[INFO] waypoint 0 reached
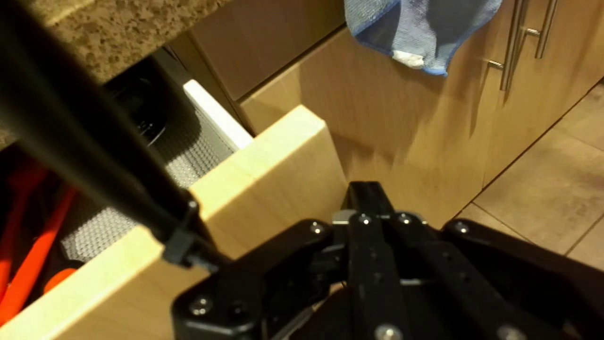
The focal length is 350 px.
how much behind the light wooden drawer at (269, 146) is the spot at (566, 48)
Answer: 55 centimetres
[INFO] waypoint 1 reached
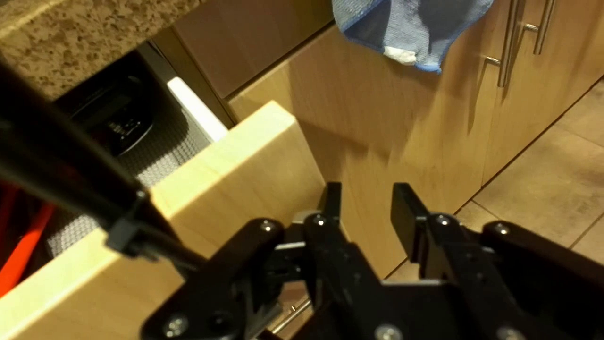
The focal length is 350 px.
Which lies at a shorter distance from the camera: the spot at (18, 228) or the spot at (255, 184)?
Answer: The spot at (255, 184)
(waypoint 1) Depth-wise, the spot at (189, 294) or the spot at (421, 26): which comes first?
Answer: The spot at (189, 294)
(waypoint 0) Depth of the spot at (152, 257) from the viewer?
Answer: 13 centimetres
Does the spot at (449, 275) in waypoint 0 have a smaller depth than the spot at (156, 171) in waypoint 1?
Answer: Yes
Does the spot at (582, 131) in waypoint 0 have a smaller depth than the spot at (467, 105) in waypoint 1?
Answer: No
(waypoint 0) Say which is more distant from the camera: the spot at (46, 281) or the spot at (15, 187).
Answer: The spot at (15, 187)
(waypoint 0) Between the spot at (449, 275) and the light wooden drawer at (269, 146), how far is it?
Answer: 8 centimetres
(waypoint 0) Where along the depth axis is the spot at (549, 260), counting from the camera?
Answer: 10 centimetres
